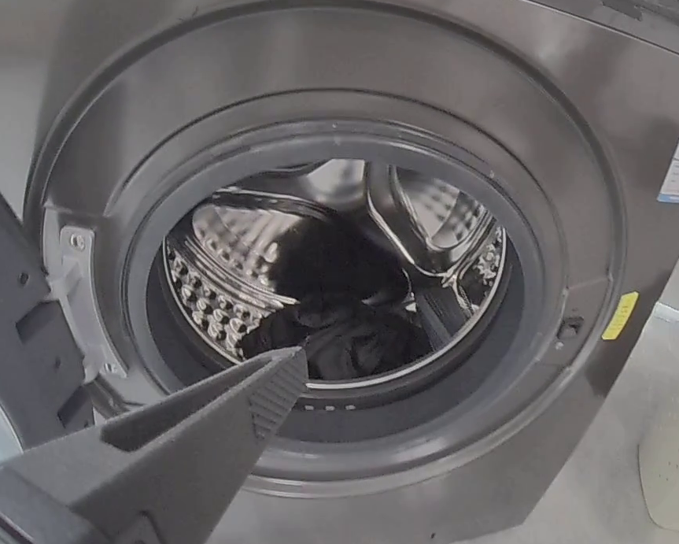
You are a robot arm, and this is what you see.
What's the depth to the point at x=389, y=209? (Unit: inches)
22.7
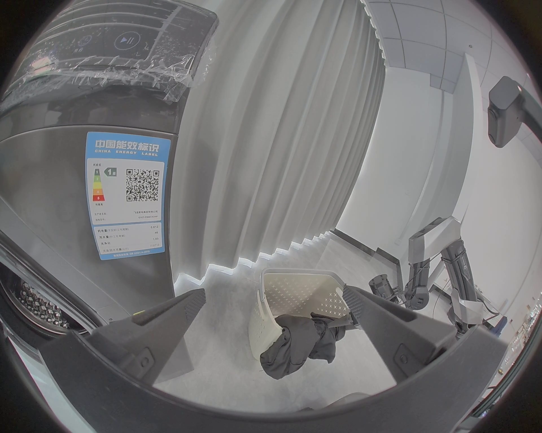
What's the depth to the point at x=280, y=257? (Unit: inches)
48.1
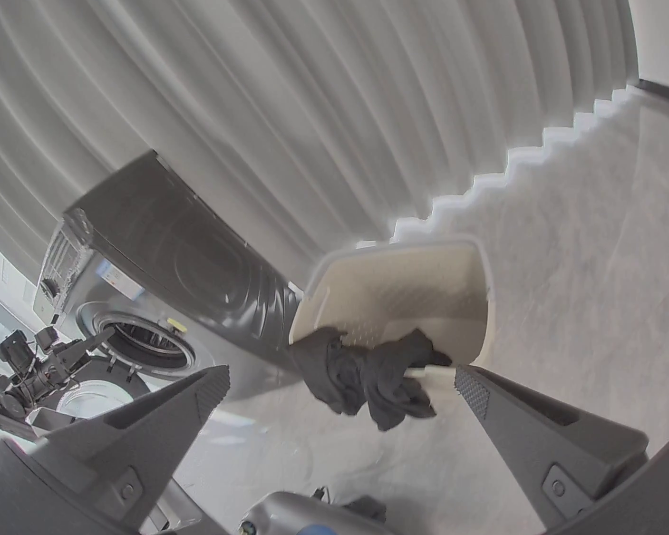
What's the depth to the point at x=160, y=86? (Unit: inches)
21.6
